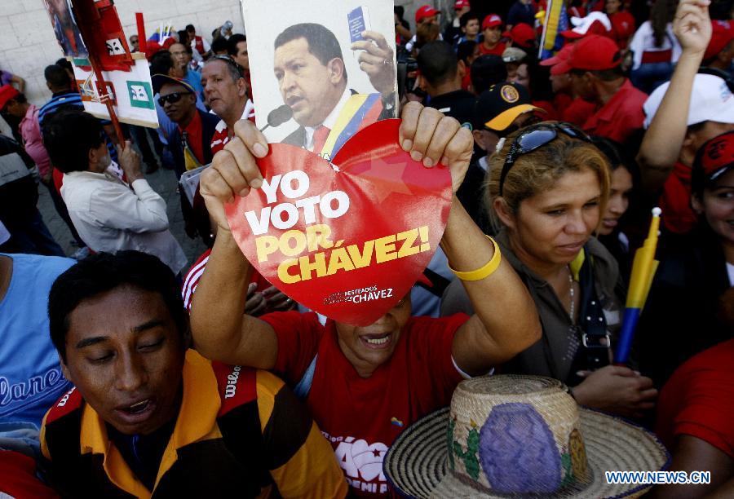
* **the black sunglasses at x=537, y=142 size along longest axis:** 0.15 m
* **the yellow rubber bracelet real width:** 0.07 m
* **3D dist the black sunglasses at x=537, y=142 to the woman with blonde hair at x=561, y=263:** 0.23 m
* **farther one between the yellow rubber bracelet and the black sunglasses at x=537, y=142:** The black sunglasses
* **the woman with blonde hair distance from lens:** 1.35 m
